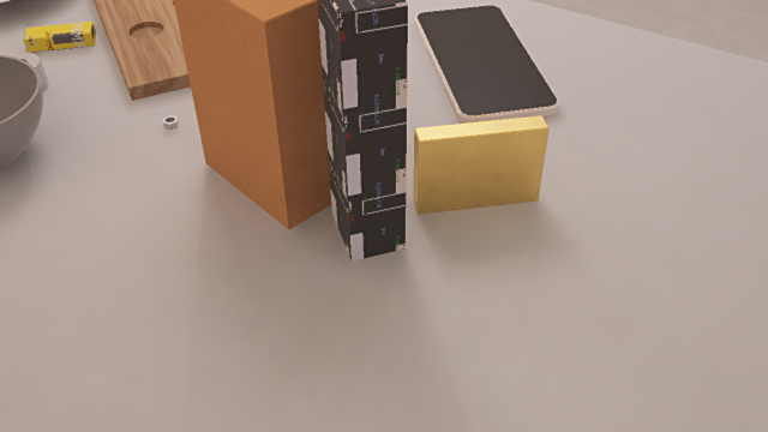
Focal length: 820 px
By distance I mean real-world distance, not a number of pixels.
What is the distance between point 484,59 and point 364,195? 22.9 centimetres.
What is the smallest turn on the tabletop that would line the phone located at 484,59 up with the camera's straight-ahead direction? 11°.
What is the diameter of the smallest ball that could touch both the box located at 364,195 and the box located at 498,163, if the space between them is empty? 1.7 centimetres.
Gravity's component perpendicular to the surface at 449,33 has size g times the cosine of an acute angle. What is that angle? 0°.
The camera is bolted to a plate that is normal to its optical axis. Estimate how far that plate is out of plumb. 42°.
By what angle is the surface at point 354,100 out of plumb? 0°.
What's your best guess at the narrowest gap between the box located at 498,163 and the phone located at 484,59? 7.2 centimetres.
